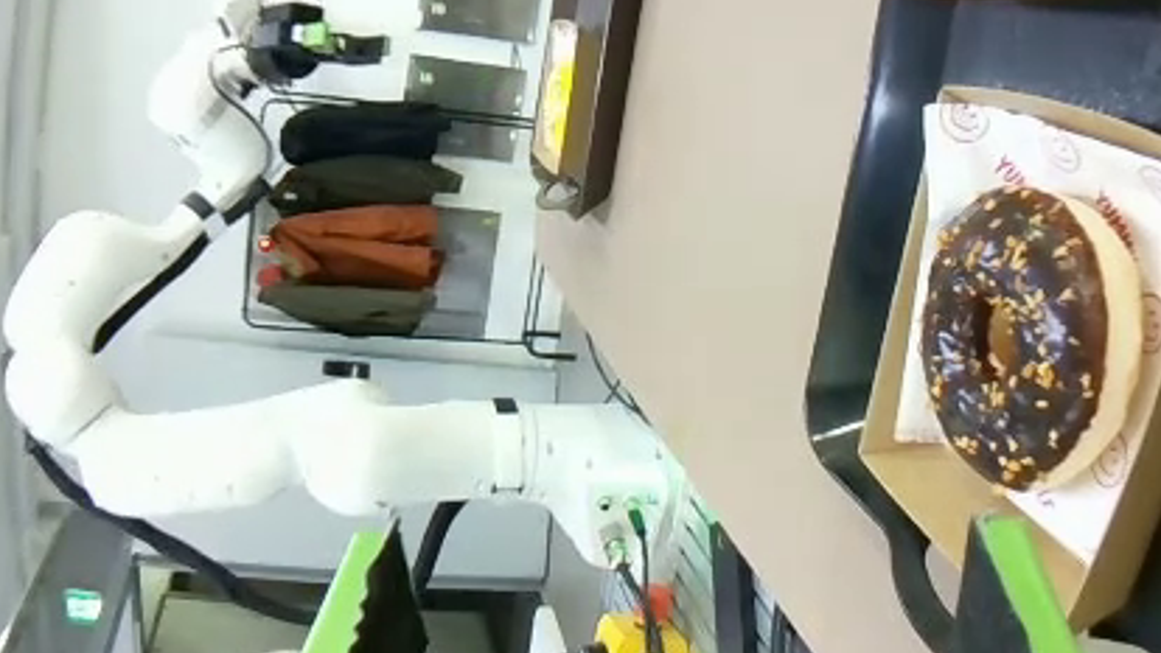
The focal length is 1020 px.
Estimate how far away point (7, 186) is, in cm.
331.8
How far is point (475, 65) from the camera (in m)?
4.128
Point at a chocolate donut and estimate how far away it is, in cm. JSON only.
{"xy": [1033, 309], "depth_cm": 28.3}
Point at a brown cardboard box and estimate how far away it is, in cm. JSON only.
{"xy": [932, 486], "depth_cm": 34.5}
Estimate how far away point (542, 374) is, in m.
4.620
